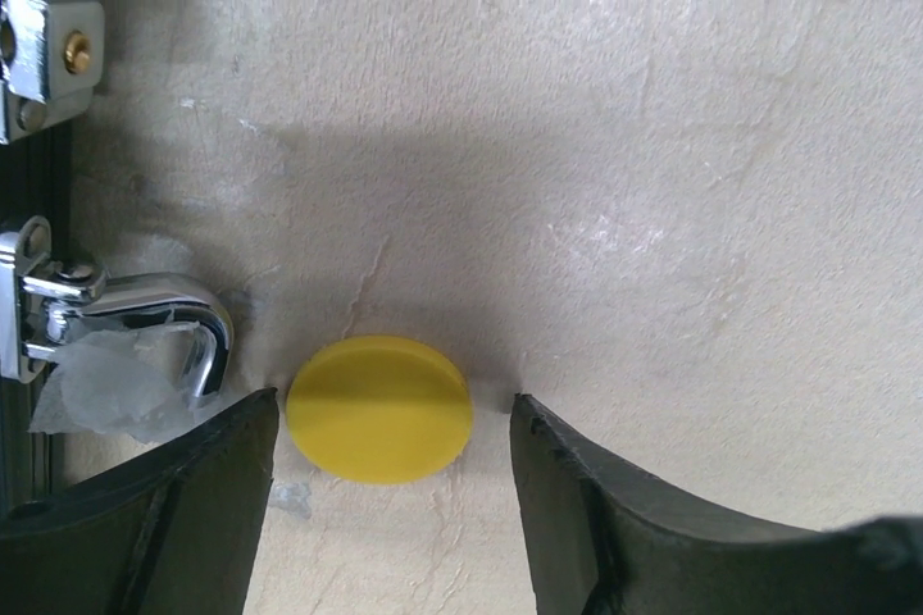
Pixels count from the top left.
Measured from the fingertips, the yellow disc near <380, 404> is 0.3 inches away.
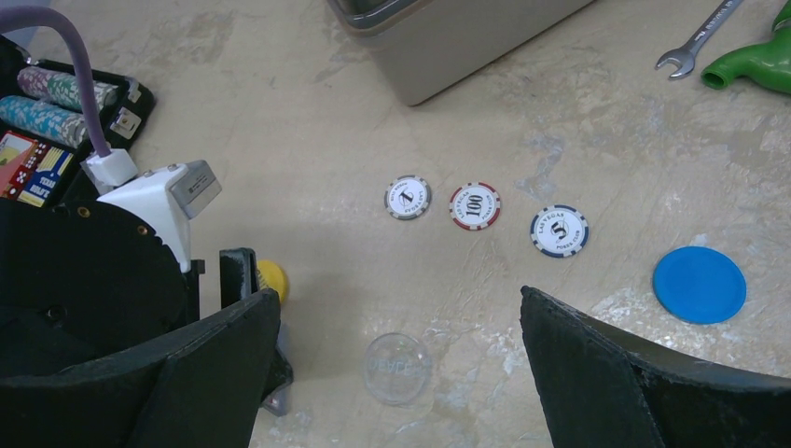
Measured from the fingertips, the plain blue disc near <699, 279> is 8.7 inches away.
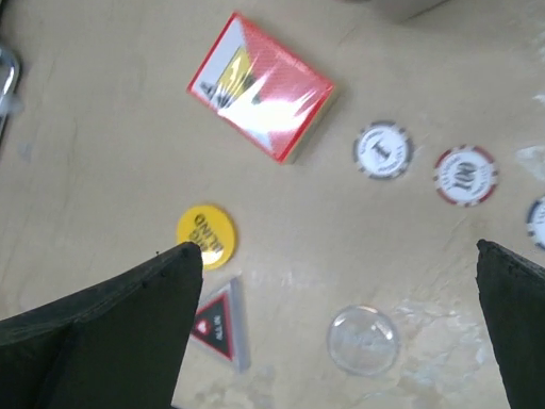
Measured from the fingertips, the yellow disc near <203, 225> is 9.0 inches away.
